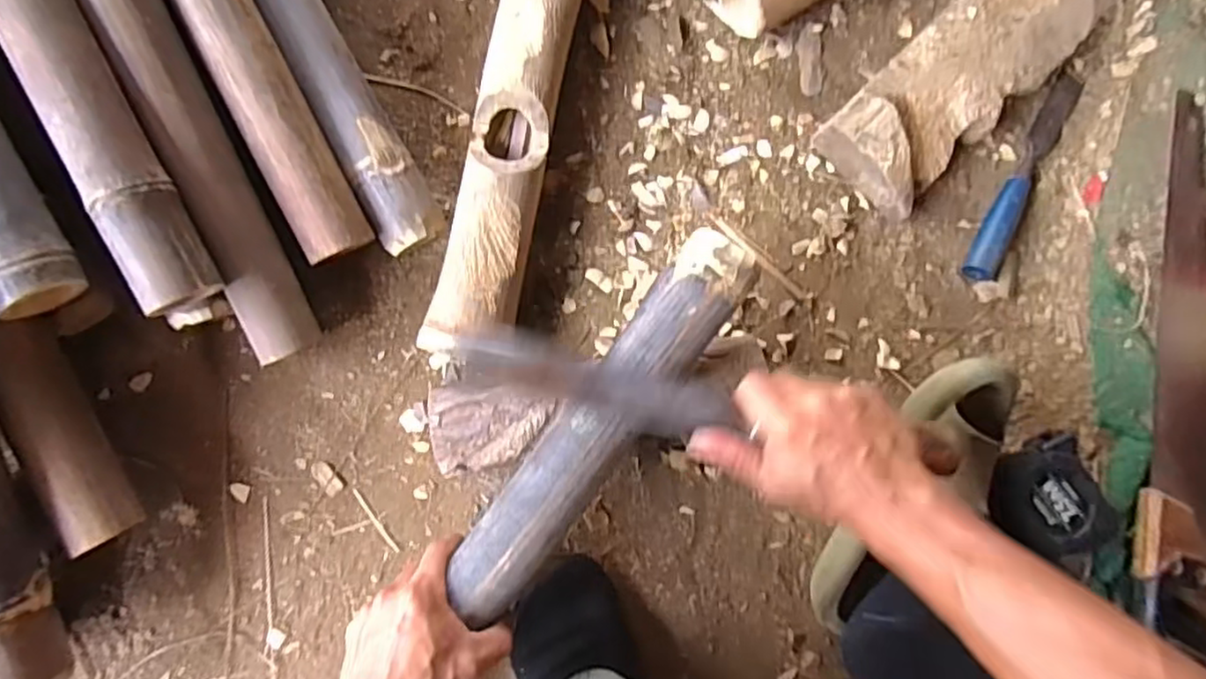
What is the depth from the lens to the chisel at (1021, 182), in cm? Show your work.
Edge pixels: (1068, 71), (974, 288)
Real size across the line of sight ~ 21.4 cm
Size in pixels = sqrt((1068 - 974)**2 + (288 - 71)**2) = 236 px
Focal length ~ 680 px
Depth = focal length * real size / size in pixels = 680 * 21.4 / 236 = 61.7 cm
